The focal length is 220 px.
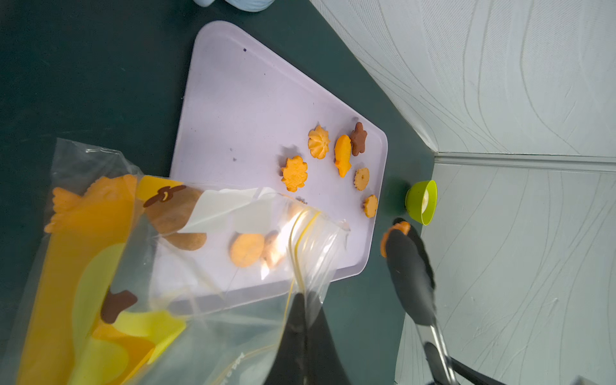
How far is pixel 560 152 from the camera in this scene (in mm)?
534

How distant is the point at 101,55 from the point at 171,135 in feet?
0.21

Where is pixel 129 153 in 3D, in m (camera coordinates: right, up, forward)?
(-0.140, 0.024, 0.173)

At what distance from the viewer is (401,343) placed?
69.6 centimetres

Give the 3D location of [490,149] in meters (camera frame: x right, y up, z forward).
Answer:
(0.530, 0.097, 0.616)

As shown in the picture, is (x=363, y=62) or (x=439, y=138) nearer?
(x=363, y=62)

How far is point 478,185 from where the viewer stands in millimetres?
671

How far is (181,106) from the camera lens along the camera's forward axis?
0.637ft

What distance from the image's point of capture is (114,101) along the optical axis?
0.536 feet

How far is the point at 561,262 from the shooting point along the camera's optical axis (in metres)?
0.53

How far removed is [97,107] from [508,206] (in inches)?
34.30

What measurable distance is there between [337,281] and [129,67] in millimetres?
395

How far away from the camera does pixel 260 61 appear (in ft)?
0.79

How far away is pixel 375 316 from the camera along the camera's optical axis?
0.53m

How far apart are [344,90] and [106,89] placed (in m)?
0.29

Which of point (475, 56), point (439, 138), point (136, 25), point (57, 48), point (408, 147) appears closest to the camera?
point (57, 48)

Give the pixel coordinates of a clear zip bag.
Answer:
[213, 213]

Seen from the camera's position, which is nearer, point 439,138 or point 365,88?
point 365,88
